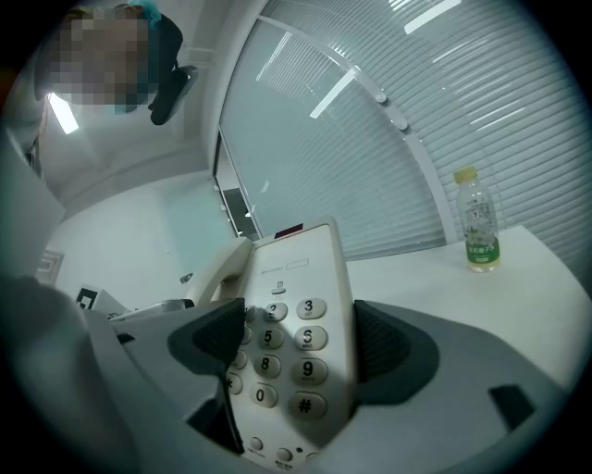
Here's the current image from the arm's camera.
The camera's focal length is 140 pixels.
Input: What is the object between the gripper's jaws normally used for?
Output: Making phone calls
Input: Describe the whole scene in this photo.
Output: A wide-angle view shows a gripper with dark pads around a pale push-button telephone in a bright indoor room. A bottle with a yellow cap stands on a white surface to the right, with glass panels and blinds behind it. At the upper left is a person whose face has been pixelated.
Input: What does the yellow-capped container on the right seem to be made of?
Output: Clear plastic
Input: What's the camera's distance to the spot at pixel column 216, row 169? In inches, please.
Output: 69 inches
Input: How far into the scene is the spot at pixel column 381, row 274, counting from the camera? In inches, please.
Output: 13 inches
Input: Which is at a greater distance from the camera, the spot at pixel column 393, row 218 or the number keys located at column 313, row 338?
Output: the spot at pixel column 393, row 218
